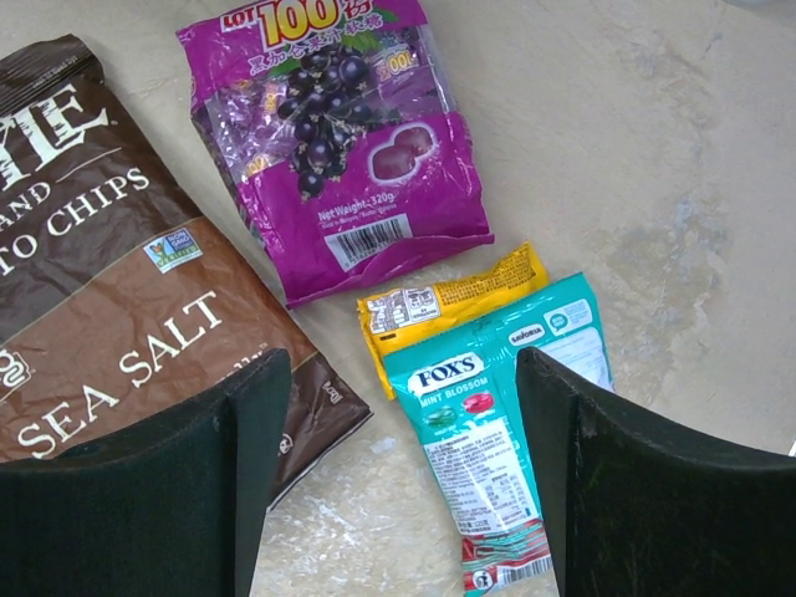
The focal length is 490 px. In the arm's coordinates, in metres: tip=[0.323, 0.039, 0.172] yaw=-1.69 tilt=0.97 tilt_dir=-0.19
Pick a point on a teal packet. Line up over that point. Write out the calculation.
Teal packet: at (454, 384)
Going straight down, the gripper lands at: (380, 349)
Gap right in the image ≈ 0.044 m
Gap up in the image ≈ -0.021 m
Image right, in the arm's axes = (cos(yaw), sin(yaw)) = (cos(-1.69), sin(-1.69)) = (-0.119, -0.993)
Image up, in the arm's axes = (-sin(yaw), cos(yaw)) = (0.993, -0.119)
Move = gap right · image right + gap up · image up = 0.044 · (-0.119, -0.993) + (-0.021) · (0.993, -0.119) = (-0.026, -0.041) m
Goal = tip + move = (0.323, 0.039) + (-0.026, -0.041) = (0.297, -0.002) m
Length of the move = √((-0.026)² + (-0.041)²) = 0.049 m
Lined up already (within 0.02 m)? 0.049 ≥ 0.02, so no
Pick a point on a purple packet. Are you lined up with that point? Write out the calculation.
Purple packet: at (330, 123)
Going straight down, the gripper lands at: (380, 349)
Gap right in the image ≈ -0.028 m
Gap up in the image ≈ 0.116 m
Image right, in the arm's axes = (cos(yaw), sin(yaw)) = (cos(-1.69), sin(-1.69)) = (-0.119, -0.993)
Image up, in the arm's axes = (-sin(yaw), cos(yaw)) = (0.993, -0.119)
Move = gap right · image right + gap up · image up = -0.028 · (-0.119, -0.993) + 0.116 · (0.993, -0.119) = (0.119, 0.014) m
Goal = tip + move = (0.323, 0.039) + (0.119, 0.014) = (0.442, 0.053) m
Length of the move = √(0.119² + 0.014²) = 0.120 m
Lined up (within 0.02 m)? 0.120 ≥ 0.02, so no
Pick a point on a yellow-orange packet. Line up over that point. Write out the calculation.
Yellow-orange packet: at (399, 317)
Going straight down, the gripper lands at: (380, 349)
Gap right in the image ≈ 0.012 m
Gap up in the image ≈ 0.019 m
Image right, in the arm's axes = (cos(yaw), sin(yaw)) = (cos(-1.69), sin(-1.69)) = (-0.119, -0.993)
Image up, in the arm's axes = (-sin(yaw), cos(yaw)) = (0.993, -0.119)
Move = gap right · image right + gap up · image up = 0.012 · (-0.119, -0.993) + 0.019 · (0.993, -0.119) = (0.017, -0.014) m
Goal = tip + move = (0.323, 0.039) + (0.017, -0.014) = (0.340, 0.025) m
Length of the move = √(0.017² + (-0.014)²) = 0.022 m
Lined up already (within 0.02 m)? 0.022 ≥ 0.02, so no
